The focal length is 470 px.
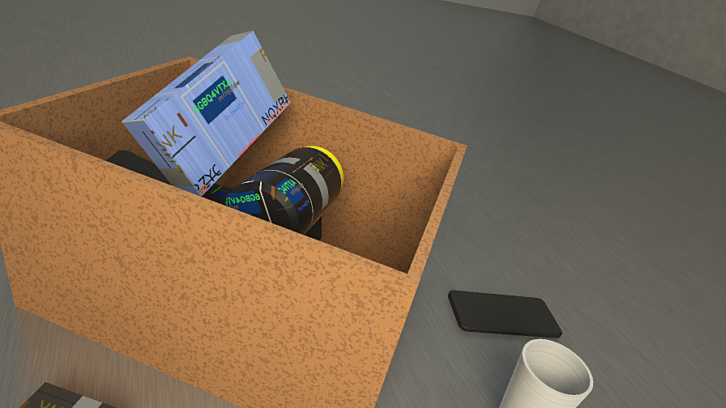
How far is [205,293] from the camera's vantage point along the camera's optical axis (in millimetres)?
409

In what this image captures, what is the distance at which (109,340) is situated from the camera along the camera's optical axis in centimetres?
48.7

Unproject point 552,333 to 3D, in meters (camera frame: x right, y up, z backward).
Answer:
(0.260, -0.177, -0.648)

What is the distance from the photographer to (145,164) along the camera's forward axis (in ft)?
1.681

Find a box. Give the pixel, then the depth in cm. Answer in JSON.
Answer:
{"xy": [210, 113], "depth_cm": 48.5}

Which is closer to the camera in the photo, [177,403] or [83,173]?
[83,173]

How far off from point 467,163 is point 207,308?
2.655 feet

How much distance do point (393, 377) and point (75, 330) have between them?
1.136 ft

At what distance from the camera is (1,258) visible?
0.566 m

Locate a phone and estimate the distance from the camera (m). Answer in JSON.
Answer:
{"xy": [503, 314], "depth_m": 0.660}

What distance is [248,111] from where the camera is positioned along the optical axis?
1.727 ft

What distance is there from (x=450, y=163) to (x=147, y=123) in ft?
1.148

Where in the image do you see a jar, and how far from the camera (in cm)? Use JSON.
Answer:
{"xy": [291, 189], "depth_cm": 45.1}

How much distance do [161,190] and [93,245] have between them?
0.370ft

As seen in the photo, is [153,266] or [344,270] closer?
[344,270]

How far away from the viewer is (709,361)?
68.0 centimetres

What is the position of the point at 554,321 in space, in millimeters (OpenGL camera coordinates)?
(272, -167, -670)

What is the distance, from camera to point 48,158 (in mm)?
395

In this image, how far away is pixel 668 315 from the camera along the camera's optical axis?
2.479 feet

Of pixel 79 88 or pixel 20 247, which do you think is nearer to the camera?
pixel 20 247
